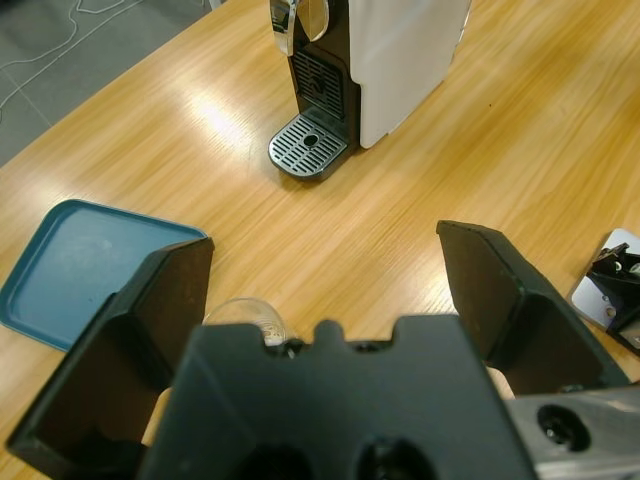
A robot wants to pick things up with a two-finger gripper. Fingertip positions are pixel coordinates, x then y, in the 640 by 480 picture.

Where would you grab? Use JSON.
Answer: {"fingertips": [[259, 336], [290, 304]]}

